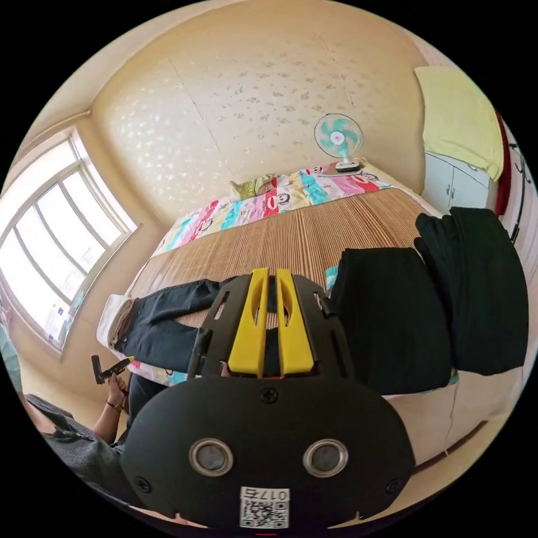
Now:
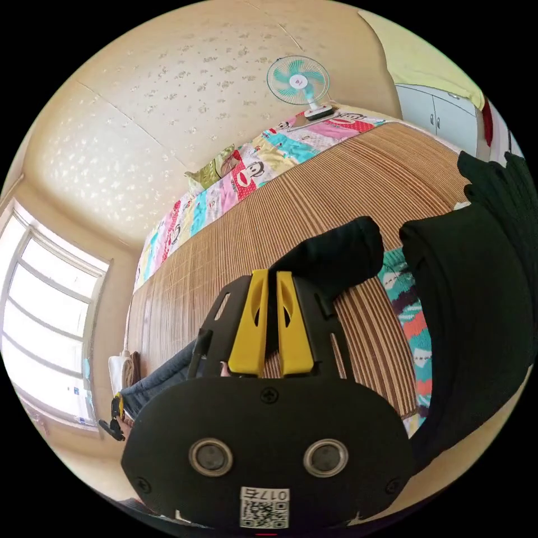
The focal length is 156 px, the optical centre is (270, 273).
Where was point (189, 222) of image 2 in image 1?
[221, 220]
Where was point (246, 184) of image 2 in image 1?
[273, 208]
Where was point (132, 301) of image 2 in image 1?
[148, 262]
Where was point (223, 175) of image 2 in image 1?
[259, 194]
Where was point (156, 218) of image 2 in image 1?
[192, 206]
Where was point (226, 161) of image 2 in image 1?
[264, 184]
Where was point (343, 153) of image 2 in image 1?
[345, 206]
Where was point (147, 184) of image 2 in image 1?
[197, 176]
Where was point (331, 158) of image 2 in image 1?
[335, 207]
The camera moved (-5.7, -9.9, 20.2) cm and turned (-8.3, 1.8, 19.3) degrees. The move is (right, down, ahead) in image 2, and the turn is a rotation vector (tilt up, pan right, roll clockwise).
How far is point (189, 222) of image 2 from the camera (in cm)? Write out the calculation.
Same point in image 1: (221, 220)
Lens distortion: too large to triangulate
Depth ≈ 80.1 cm
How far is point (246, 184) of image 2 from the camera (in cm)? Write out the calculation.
Same point in image 1: (273, 208)
Lens distortion: too large to triangulate
Depth ≈ 64.5 cm
